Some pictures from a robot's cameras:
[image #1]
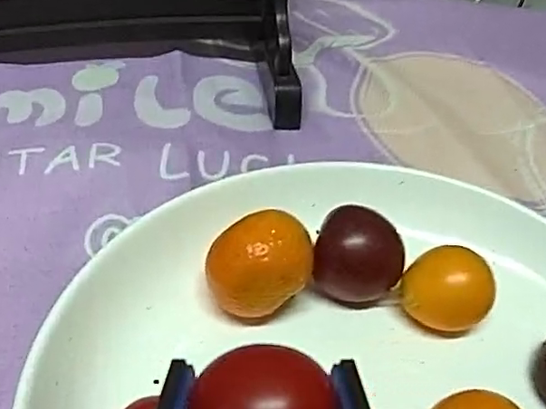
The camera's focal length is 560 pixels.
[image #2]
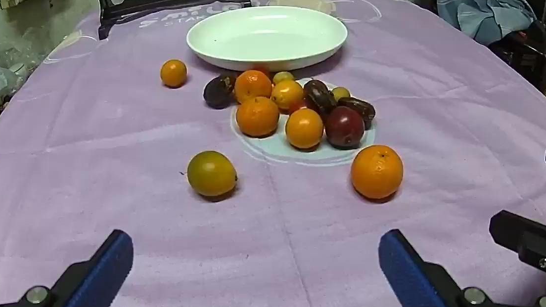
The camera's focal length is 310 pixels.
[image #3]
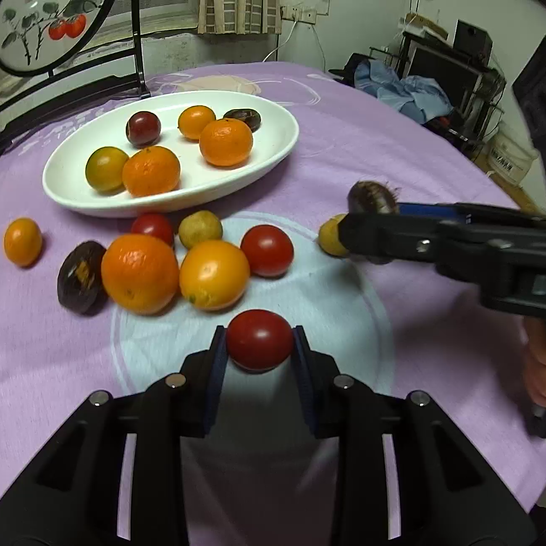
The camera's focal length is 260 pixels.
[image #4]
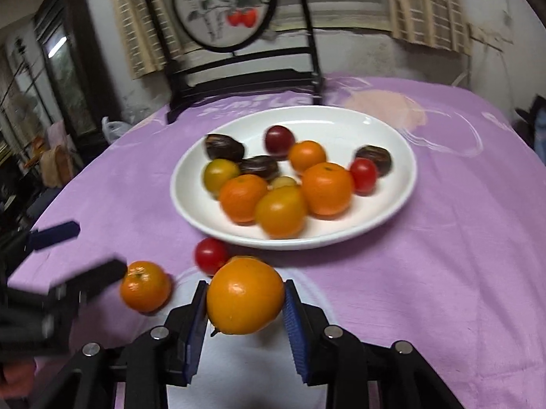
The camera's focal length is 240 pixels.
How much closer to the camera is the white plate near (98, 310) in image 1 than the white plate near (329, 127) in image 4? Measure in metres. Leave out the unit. 0.095
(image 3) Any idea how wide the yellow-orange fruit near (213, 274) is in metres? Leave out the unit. 0.034
